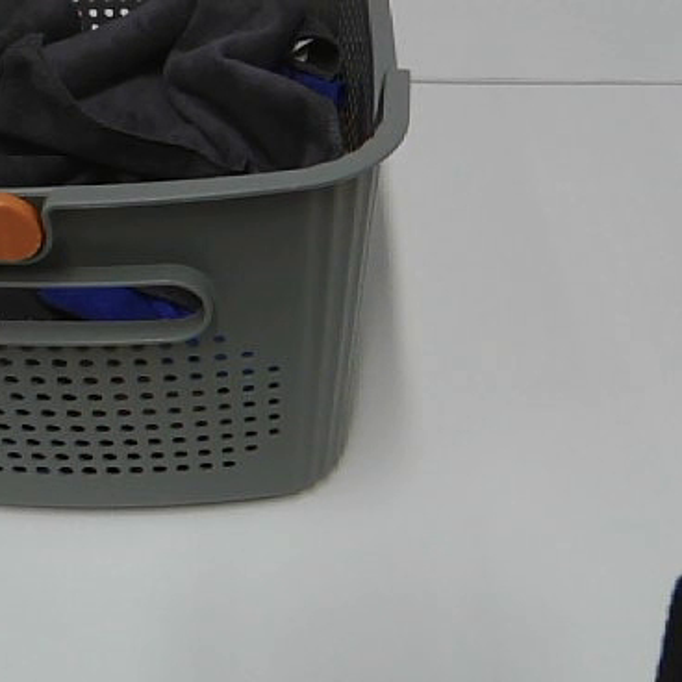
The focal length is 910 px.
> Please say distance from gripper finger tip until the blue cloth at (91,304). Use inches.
13.6 in
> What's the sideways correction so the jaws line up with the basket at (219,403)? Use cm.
left by 3.0 cm
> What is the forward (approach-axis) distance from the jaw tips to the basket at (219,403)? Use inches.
9.9 in
